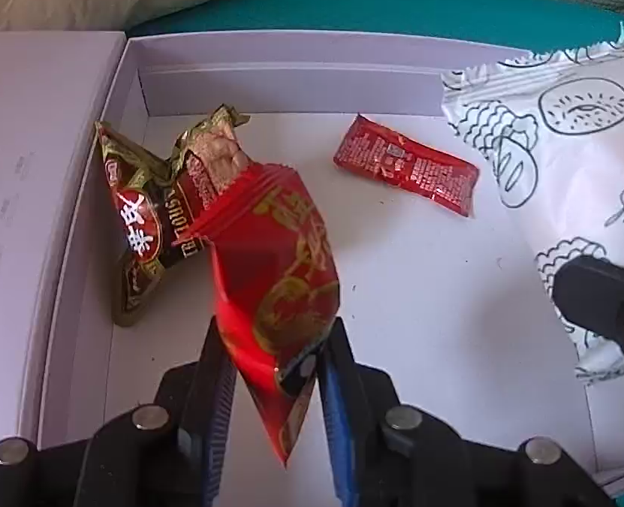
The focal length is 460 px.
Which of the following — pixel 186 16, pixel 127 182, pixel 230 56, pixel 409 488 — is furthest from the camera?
pixel 186 16

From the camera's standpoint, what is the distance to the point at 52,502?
2.55 inches

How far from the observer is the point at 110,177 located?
0.159m

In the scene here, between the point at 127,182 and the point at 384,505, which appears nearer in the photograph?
the point at 384,505

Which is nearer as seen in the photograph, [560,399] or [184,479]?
[184,479]

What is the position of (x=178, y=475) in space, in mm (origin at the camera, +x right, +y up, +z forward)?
(-23, -39, 72)

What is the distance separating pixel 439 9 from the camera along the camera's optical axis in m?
0.320

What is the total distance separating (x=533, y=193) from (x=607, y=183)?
0.021m

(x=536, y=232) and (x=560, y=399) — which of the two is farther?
(x=560, y=399)

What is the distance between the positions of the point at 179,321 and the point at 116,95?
105mm

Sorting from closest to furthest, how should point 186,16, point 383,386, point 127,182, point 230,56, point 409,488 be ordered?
point 409,488, point 383,386, point 127,182, point 230,56, point 186,16

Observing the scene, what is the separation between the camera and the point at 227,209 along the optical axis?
0.085m

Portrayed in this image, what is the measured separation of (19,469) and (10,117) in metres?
0.155

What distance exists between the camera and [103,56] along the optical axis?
0.186 metres

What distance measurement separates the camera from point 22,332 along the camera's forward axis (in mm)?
123

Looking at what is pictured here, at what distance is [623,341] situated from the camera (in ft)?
0.292

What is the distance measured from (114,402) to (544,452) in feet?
0.527

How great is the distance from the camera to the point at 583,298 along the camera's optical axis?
0.326ft

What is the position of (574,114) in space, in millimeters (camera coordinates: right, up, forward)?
(68, 33, 100)

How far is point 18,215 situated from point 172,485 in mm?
118

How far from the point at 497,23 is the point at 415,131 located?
0.533 feet

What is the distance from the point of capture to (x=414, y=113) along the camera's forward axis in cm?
25.9

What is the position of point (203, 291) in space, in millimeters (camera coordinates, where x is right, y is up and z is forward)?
(-48, -17, 200)
